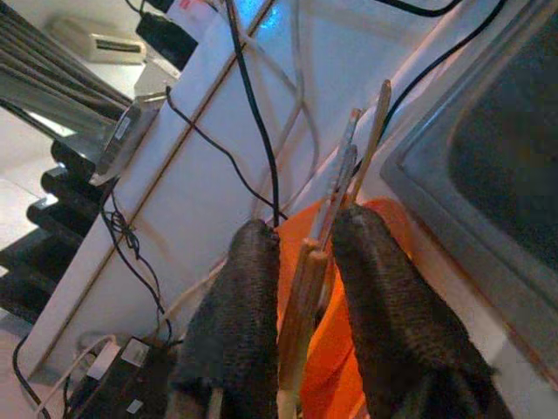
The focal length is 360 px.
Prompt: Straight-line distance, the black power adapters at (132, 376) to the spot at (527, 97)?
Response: 55.6 centimeters

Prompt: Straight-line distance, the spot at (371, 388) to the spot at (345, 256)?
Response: 2.9 centimeters

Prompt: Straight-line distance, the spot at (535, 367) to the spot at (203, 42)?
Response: 38.1 centimeters

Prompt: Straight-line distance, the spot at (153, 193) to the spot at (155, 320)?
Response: 20.8 centimeters

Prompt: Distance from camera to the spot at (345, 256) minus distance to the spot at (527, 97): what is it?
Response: -21.4 centimeters

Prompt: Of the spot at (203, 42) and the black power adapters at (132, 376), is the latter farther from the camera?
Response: yes

